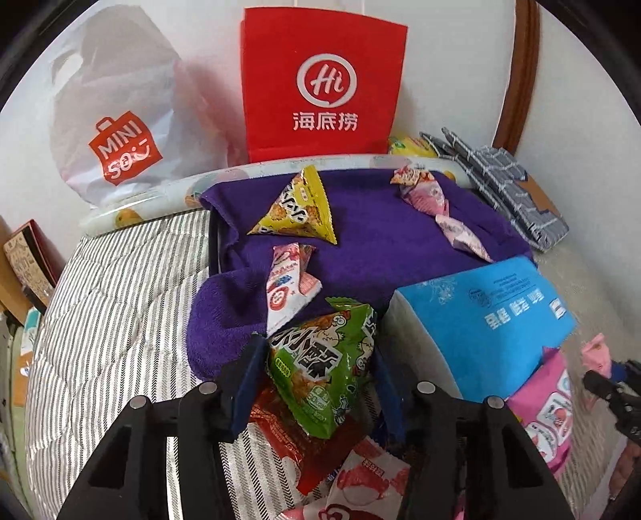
How far away from the viewer does the green snack packet located at (320, 360) sit? Answer in cm. Round it.
10 cm from the camera.
Could you work out the distance between the red packet located at (280, 428) and the purple towel located at (381, 239)? Answer in cm. Round it.
20 cm
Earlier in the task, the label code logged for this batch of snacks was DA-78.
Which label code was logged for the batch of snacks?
DA-78
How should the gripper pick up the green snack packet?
Grip it gently by its crimped edge so the packet isn't crushed or burst.
What distance is the yellow triangular packet located at (298, 211) from the camera at? Answer in cm. Round it.
That's 21 cm.
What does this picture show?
Black gripper jaws reach toward snack packets scattered on and around a purple towel, with a red paper bag, a white Miniso bag and a blue and white package nearby.
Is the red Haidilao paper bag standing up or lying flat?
It is standing upright at the back against the pale surface.
